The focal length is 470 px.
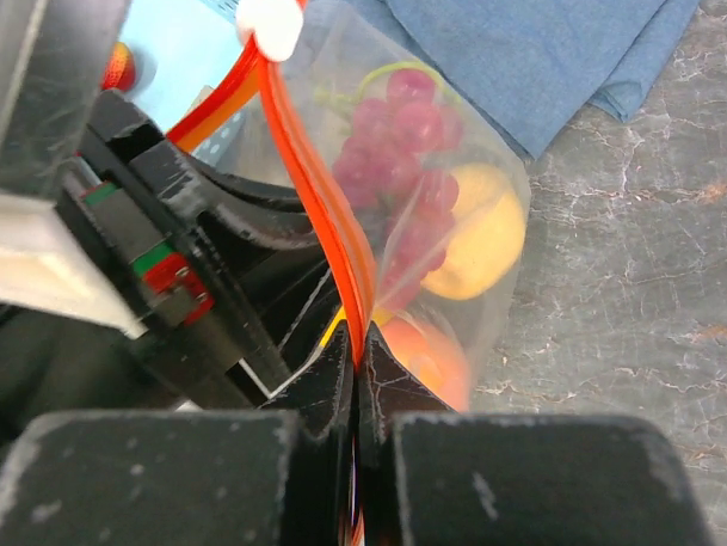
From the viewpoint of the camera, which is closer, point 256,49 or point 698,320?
point 256,49

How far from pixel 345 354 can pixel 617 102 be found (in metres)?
0.315

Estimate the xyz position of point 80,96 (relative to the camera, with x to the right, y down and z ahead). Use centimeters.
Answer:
(-3.8, -2.4, 6.3)

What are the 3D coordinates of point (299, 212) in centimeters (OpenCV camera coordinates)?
(-2.3, -2.1, 16.4)

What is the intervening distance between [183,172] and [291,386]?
0.051m

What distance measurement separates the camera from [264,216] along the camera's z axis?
125mm

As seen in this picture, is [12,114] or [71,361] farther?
[71,361]

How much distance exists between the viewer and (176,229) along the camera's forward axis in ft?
0.301

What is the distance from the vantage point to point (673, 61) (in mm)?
332

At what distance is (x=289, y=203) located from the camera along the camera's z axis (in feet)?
0.524

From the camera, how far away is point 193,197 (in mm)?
97

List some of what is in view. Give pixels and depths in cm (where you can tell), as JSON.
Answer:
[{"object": "clear crinkly plastic bag", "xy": [500, 188]}, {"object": "red-orange zipper strip", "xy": [306, 152]}, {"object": "grey worktop", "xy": [626, 295], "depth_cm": 33.4}]

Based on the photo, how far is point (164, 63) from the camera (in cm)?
37.7

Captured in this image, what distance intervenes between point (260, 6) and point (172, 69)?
0.318 meters

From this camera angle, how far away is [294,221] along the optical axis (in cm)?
14.5

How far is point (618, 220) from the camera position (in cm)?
33.6

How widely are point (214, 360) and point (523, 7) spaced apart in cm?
33.6

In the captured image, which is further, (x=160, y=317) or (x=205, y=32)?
(x=205, y=32)
